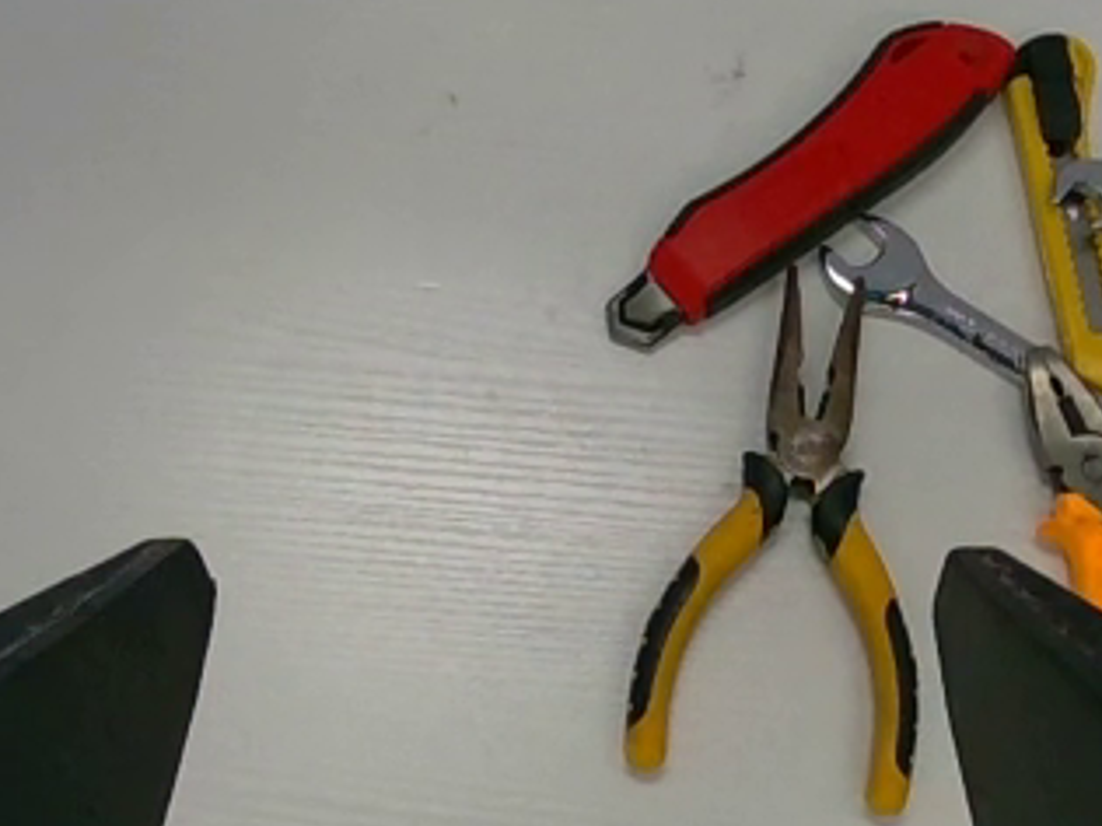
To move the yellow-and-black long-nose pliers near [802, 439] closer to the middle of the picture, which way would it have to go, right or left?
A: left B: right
A
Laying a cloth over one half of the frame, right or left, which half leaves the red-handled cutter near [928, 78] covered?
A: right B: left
A
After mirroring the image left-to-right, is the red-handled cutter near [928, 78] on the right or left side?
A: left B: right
A
